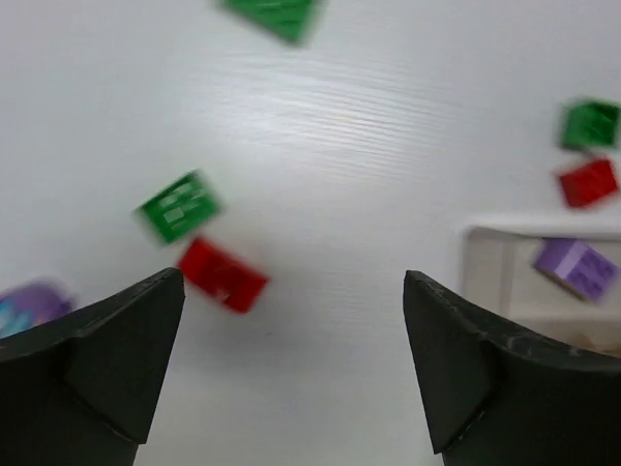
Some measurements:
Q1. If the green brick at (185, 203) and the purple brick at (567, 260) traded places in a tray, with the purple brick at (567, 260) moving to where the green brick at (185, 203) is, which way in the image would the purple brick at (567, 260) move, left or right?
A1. Left

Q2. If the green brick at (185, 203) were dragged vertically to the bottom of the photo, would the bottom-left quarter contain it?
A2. Yes

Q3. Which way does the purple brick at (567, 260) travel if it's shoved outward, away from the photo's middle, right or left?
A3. Right

